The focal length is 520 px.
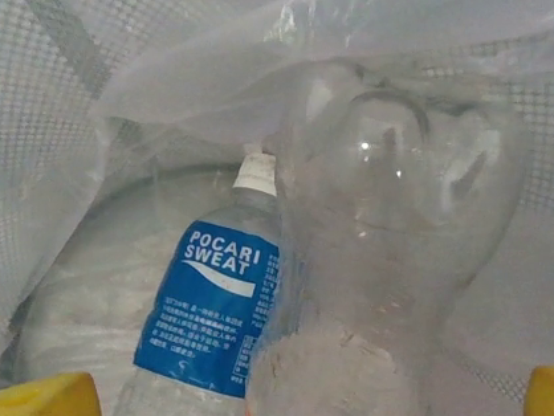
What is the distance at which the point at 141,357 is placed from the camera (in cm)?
23.4

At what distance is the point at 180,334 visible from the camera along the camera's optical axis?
0.226 metres

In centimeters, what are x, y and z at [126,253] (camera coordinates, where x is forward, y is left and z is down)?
(28.9, 8.2, 2.5)

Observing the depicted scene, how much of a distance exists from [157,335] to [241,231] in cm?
5.9

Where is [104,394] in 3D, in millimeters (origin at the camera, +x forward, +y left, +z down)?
(273, 89, 96)

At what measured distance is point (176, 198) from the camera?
0.974 ft

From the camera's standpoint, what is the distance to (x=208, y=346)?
224 mm

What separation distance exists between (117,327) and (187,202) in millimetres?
77

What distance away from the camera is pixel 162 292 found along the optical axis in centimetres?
23.9

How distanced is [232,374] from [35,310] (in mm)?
122

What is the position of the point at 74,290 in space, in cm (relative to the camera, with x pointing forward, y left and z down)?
(28.3, 10.8, 4.4)

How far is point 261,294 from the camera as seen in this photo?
0.754 ft

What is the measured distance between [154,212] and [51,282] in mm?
65

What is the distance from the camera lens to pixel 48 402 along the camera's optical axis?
0.080 meters

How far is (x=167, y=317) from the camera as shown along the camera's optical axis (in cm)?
23.1

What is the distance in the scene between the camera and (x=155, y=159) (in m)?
0.298
